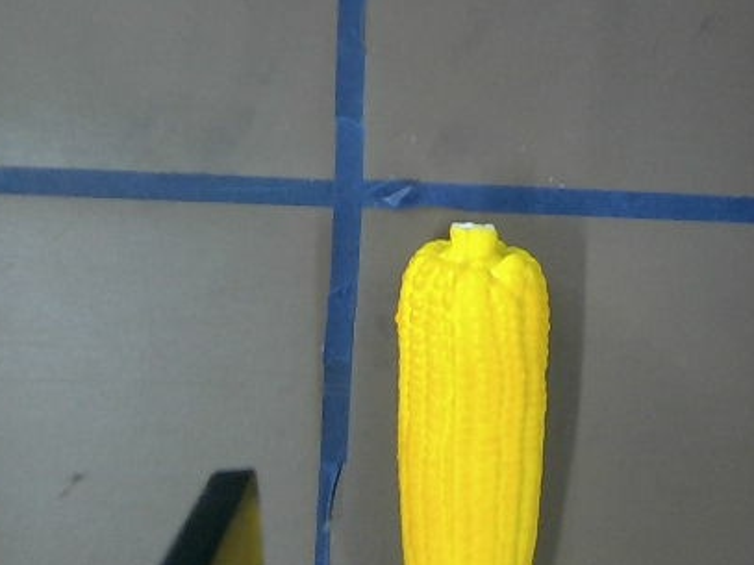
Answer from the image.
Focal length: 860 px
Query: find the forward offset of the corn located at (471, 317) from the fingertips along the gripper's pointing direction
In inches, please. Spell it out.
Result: Four inches
